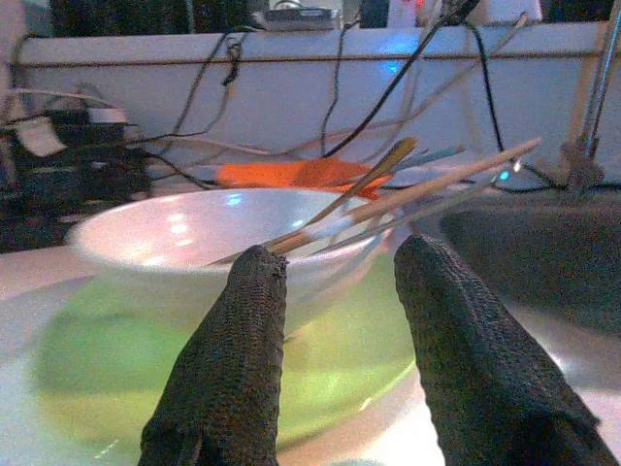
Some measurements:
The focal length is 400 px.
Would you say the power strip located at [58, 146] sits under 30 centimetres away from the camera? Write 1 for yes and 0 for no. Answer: 0
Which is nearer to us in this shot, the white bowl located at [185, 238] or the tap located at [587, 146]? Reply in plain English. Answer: That's the white bowl.
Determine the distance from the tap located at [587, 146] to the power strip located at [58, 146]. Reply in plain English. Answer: I get 70.6 centimetres.
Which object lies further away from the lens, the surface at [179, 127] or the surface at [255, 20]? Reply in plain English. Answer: That's the surface at [179, 127].
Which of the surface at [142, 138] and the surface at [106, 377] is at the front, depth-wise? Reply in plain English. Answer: Going with the surface at [106, 377].
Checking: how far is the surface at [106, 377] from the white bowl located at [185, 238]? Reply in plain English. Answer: They're about 10.1 centimetres apart.
